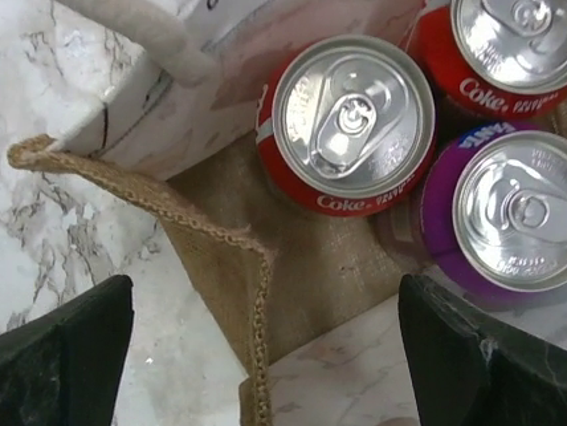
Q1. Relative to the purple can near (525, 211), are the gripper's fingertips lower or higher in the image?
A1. In the image, the gripper's fingertips appear lower than the purple can near (525, 211).

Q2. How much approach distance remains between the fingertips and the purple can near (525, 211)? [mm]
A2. Close to 31 millimetres.

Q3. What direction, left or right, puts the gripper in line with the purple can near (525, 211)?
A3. From what I can see, right.

